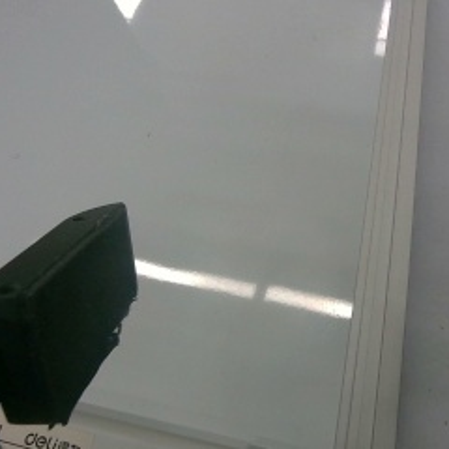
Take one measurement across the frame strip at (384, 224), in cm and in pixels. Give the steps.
Real span ≈ 1.7 cm
Edge pixels: (364, 222), (412, 228)
Span in the image = sqrt((412 - 364)^2 + (228 - 222)^2) = 48 px
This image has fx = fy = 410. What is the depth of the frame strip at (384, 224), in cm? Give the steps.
Distance from the camera = focal length * real span / span in the image = 410 * 1.7 / 48 = 14.5 cm
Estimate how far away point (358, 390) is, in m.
0.123
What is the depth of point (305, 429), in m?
0.125
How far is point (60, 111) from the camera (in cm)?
18.9
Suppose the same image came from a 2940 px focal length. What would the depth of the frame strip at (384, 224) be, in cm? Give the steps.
Distance from the camera = focal length * real span / span in the image = 2940 * 1.7 / 48 = 104.1 cm
